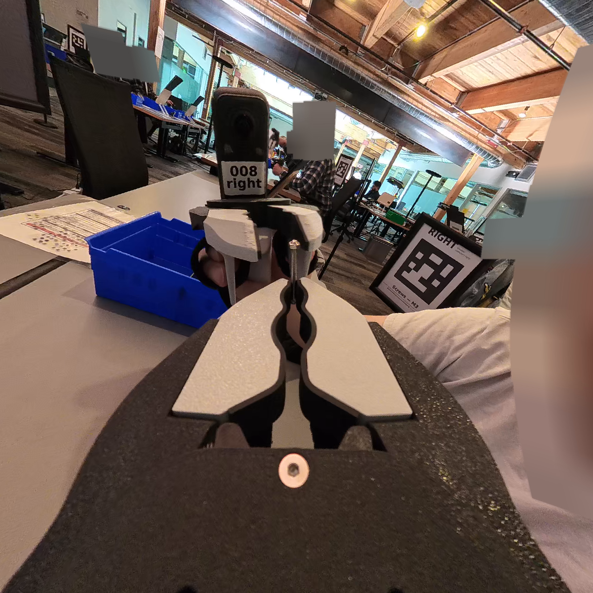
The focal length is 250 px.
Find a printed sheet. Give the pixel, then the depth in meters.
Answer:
(64, 224), 0.531 meters

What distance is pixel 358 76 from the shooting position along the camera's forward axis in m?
4.787

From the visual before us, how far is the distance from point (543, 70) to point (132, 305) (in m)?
6.134

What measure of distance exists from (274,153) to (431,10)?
337.0cm

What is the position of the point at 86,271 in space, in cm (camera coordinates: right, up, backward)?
(-37.9, 4.6, -44.8)

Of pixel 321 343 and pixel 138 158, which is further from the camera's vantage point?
pixel 138 158

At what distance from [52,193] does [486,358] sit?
294.3 centimetres

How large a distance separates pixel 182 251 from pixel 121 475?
577 mm

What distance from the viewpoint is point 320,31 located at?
4345 mm

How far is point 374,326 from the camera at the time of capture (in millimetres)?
94

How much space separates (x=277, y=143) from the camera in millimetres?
3086

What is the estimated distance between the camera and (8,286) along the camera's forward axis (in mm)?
359

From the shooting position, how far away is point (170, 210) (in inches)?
35.51

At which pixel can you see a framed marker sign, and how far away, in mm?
[426, 266], 783 mm

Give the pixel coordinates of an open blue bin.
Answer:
[150,256]

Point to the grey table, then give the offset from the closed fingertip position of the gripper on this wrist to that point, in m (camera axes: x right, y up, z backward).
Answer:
(64,353), offset (-0.292, -0.079, -0.169)

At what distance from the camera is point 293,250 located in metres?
0.127

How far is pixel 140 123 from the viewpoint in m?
3.670

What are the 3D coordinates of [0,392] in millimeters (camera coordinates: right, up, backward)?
(-304, -99, -256)

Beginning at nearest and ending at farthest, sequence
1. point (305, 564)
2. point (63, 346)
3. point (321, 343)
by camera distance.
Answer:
1. point (305, 564)
2. point (321, 343)
3. point (63, 346)

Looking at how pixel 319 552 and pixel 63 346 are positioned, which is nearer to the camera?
pixel 319 552
